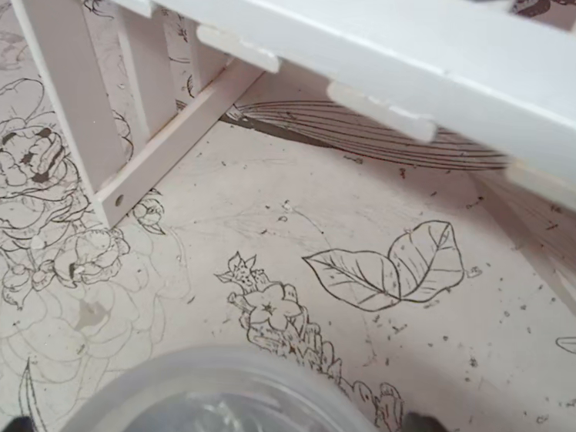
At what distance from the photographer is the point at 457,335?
8.33 inches

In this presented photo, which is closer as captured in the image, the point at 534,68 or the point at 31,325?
the point at 534,68

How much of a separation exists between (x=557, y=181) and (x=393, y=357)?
0.439 ft

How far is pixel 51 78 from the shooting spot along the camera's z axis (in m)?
0.163

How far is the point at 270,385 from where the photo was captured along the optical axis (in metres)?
0.098

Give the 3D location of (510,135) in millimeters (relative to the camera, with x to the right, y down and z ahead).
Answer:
(33, -12, 81)

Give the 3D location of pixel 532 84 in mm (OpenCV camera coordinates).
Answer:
(35, -19, 80)

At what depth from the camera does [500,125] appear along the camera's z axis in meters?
0.081

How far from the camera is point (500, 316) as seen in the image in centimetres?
21.7

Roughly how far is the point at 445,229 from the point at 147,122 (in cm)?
13.7

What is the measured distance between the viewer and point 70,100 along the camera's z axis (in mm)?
175

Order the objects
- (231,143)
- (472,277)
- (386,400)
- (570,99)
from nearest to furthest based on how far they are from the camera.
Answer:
(570,99) → (386,400) → (472,277) → (231,143)

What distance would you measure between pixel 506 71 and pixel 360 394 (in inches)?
5.55

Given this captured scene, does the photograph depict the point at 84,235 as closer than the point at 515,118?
No

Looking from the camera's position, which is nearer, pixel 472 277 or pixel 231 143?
pixel 472 277

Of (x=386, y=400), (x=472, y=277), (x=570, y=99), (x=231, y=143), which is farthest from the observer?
(x=231, y=143)

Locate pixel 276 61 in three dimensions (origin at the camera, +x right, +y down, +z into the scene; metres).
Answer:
(-0.003, -0.028, 0.096)

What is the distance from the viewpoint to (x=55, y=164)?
248mm

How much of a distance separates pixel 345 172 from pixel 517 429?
0.115 m

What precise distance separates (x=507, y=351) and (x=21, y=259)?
0.199 metres

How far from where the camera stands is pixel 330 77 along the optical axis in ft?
0.302

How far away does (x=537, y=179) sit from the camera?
8.5 centimetres

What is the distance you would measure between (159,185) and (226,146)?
0.127 ft
